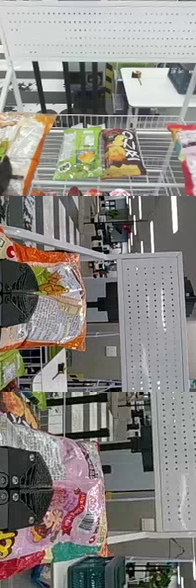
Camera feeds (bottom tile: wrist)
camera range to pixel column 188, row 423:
53.0 cm
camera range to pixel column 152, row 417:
55.3 cm
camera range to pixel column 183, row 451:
52.5 cm
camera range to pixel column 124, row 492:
221.7 cm
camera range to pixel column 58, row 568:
103.8 cm
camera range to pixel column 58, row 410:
295.5 cm
